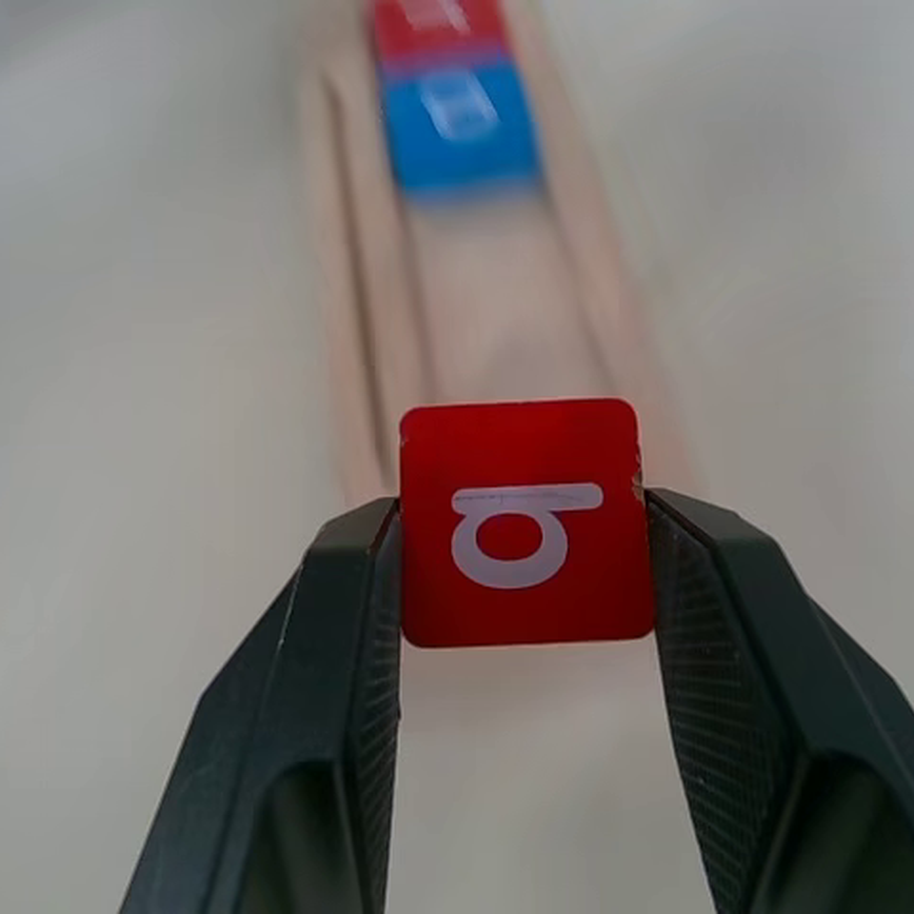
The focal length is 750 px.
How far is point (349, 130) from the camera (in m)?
0.18
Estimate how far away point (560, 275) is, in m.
0.17
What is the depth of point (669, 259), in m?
0.17
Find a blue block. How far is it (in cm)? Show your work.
Pixel: (461, 128)
Edge pixels: (389, 137), (530, 117)
Span in pixels = √((530 − 389)² + (137 − 117)²) = 142 px
True span ≈ 3.5 cm
Depth = focal length × true span ÷ span in pixels = 750 × 3.5 ÷ 142 = 18.5 cm
